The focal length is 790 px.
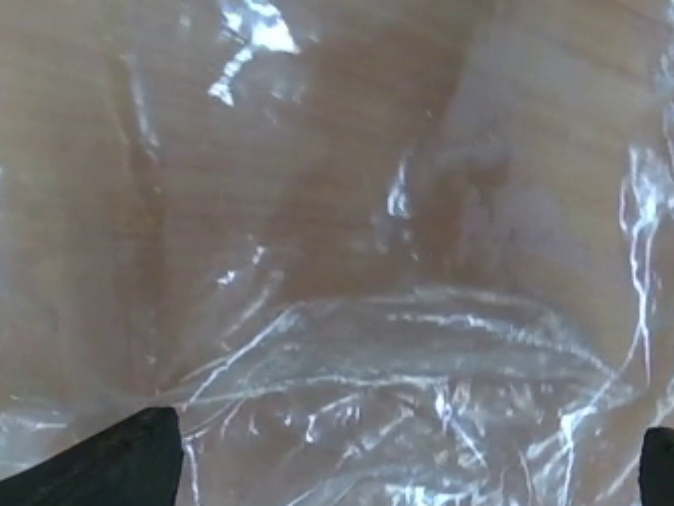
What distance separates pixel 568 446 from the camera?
0.17 meters

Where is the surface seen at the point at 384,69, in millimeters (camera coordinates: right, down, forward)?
(9, -32, 142)

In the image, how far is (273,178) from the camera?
0.480 feet

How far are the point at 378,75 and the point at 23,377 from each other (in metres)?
0.09

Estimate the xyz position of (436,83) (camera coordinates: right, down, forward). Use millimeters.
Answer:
(18, -30, 143)

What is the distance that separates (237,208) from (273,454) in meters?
0.05

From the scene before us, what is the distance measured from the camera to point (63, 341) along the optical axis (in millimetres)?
153

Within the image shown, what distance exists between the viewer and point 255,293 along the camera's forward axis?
0.500 ft

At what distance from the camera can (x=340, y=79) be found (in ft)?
0.47

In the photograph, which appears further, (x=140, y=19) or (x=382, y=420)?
(x=382, y=420)

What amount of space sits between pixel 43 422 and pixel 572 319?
0.354ft

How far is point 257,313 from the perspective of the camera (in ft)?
0.50

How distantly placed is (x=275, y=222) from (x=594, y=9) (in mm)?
68

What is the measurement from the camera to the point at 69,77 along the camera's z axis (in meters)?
0.14

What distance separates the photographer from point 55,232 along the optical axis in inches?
5.79

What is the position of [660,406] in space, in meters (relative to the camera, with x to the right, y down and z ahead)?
(0.071, 0.033, 0.165)

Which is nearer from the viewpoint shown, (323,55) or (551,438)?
(323,55)

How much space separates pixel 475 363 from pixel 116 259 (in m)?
0.07

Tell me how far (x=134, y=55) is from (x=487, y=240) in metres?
0.07

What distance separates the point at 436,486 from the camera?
0.551ft
